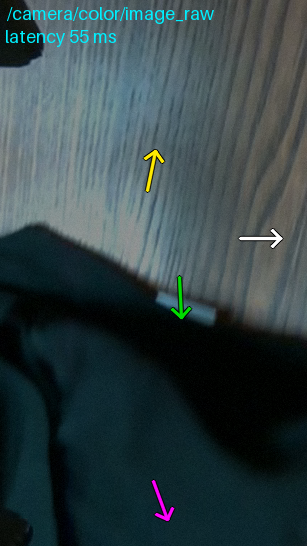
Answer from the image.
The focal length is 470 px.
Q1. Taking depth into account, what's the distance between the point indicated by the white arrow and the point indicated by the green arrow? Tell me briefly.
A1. Roughly 5.0 cm in a straight line.

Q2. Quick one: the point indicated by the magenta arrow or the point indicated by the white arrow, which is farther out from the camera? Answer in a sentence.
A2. My answer is the point indicated by the magenta arrow.

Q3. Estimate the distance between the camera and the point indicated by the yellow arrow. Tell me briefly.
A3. Somewhere near 17.9 cm.

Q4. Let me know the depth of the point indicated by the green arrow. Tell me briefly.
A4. Depth: 18.4 cm.

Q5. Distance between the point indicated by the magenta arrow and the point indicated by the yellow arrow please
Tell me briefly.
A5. ~14.8 cm

